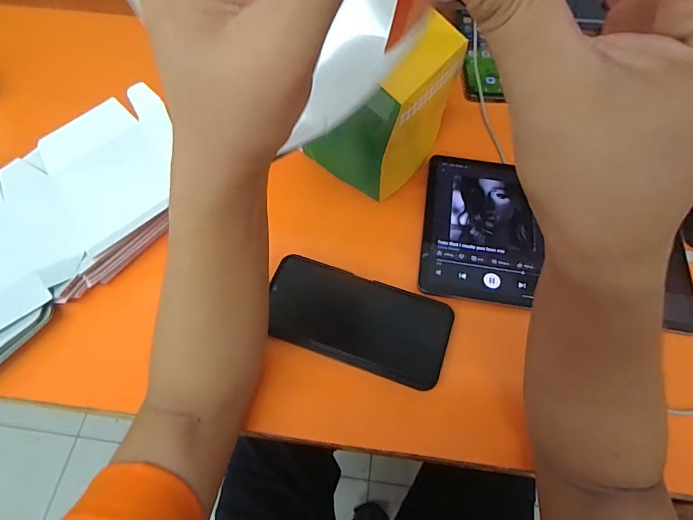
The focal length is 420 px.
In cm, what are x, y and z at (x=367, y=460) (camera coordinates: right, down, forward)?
(5.4, 51.2, 106.5)

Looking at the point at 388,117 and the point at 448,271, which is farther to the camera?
the point at 448,271

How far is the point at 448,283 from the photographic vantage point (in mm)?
386

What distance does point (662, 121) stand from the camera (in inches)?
4.12

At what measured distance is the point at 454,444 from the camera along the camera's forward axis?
0.349 metres

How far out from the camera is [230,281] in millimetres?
217

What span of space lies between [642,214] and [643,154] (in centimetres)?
1.9

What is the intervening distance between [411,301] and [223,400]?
18.3 cm

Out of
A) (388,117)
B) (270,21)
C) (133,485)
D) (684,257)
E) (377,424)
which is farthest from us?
(684,257)

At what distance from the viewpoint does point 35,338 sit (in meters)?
0.371

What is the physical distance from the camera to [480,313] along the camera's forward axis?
0.365 m

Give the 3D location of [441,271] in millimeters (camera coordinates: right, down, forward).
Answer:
(89, 11, 391)

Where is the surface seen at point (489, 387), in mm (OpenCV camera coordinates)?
(120, 107, 350)

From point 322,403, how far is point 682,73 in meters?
0.334

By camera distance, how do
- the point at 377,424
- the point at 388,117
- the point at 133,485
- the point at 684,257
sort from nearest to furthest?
the point at 133,485 → the point at 388,117 → the point at 377,424 → the point at 684,257

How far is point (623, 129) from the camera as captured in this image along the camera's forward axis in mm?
110

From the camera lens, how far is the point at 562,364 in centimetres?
20.5

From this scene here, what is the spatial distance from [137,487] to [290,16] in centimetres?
25.8

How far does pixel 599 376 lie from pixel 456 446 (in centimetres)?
18.9

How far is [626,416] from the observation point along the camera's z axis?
21.2 cm

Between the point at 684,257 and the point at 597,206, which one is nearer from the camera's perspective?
the point at 597,206

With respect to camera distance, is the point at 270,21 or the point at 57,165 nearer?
the point at 270,21
